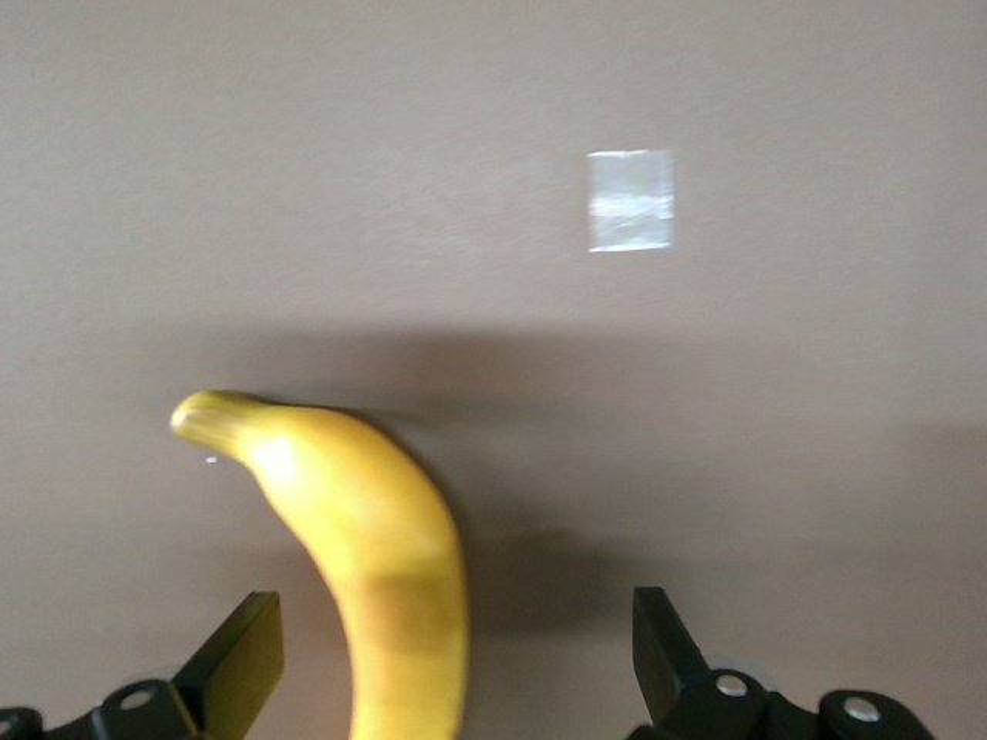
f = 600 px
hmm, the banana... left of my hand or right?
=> left
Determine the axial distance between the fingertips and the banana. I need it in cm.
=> ~0.7 centimeters
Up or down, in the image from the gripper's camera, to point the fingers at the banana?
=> up
